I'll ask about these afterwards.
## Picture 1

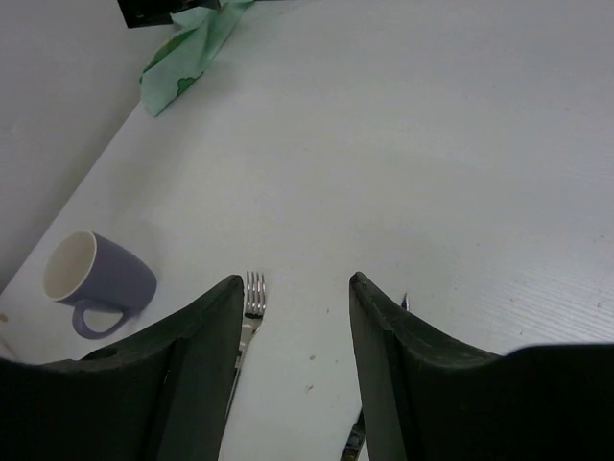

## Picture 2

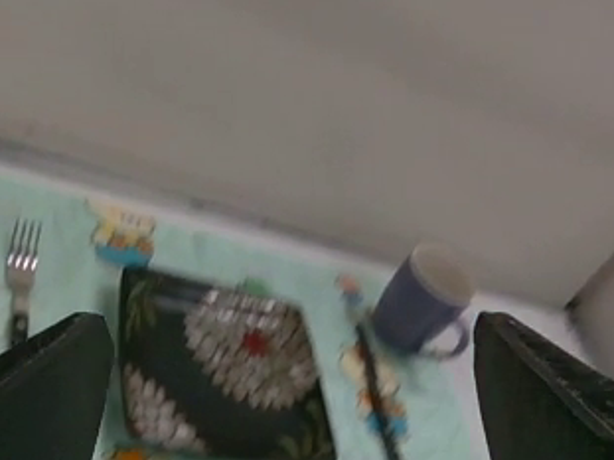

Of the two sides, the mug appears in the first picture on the left.
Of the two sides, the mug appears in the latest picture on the right.
